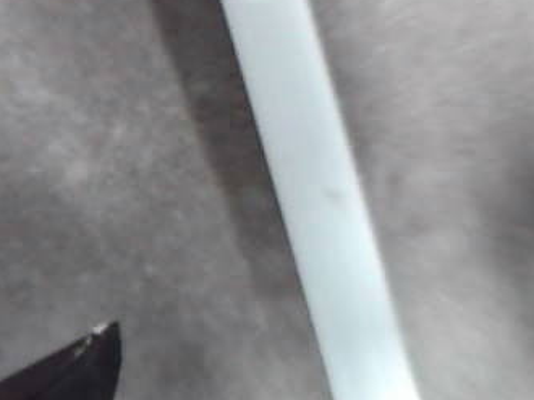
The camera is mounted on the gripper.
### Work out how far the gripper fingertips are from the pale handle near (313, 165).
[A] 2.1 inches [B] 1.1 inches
[A] 2.1 inches

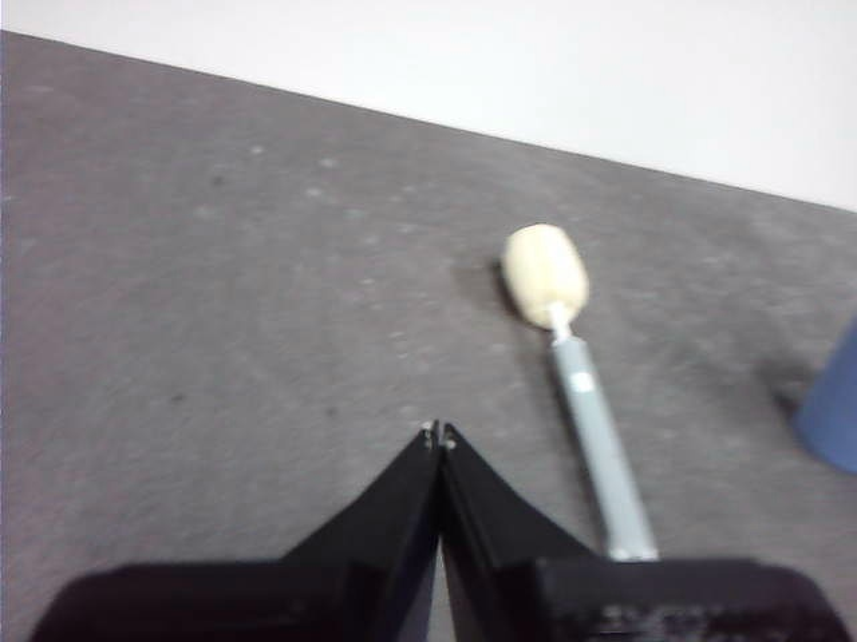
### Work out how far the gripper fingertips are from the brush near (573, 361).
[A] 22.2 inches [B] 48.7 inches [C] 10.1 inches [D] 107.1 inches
[C] 10.1 inches

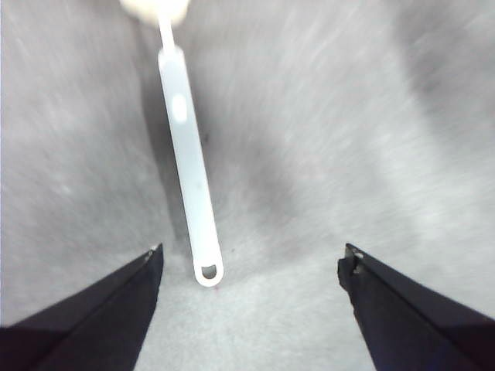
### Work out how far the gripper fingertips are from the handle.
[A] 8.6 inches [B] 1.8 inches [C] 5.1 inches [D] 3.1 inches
[C] 5.1 inches

